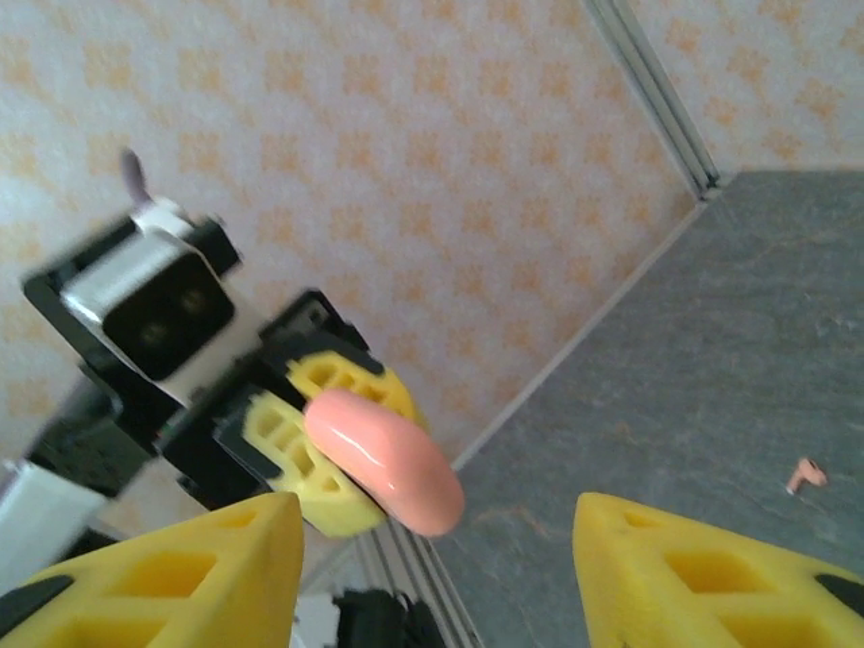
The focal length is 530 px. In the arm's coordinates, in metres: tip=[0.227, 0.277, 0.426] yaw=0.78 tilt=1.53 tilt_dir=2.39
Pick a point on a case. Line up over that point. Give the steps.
Case: at (386, 462)
Spot straight below the gripper: below the image
Gap right in the image ≈ -0.030 m
Gap up in the image ≈ 0.045 m
Image right, in the arm's axes = (cos(yaw), sin(yaw)) = (cos(0.78), sin(0.78)) = (0.711, 0.703)
Image up, in the arm's axes = (-sin(yaw), cos(yaw)) = (-0.703, 0.711)
Move = gap right × image right + gap up × image up = -0.030 × (0.711, 0.703) + 0.045 × (-0.703, 0.711) = (-0.053, 0.011) m
Goal = tip + move = (0.227, 0.277) + (-0.053, 0.011) = (0.174, 0.288) m
Distance to move = √((-0.053)² + 0.011²) = 0.054 m
Lined up already (within 0.02 m)? 0.054 ≥ 0.02, so no
